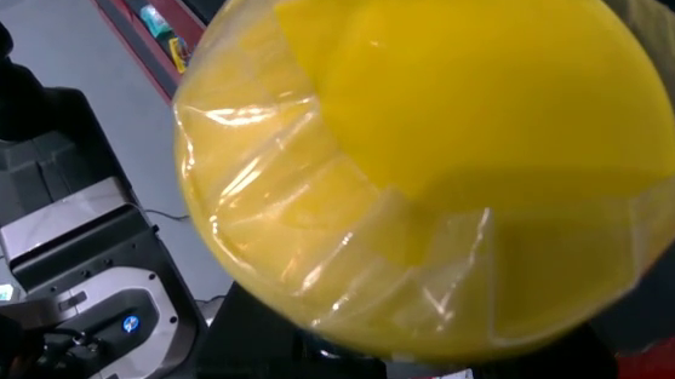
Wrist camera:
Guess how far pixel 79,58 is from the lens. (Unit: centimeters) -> 185.5 cm
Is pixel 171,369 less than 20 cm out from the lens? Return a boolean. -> false
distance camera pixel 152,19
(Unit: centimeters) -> 107.5 cm
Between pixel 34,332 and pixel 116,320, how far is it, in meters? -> 0.074 m
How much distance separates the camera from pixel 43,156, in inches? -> 20.8 in
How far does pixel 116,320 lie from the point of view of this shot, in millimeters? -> 455 mm
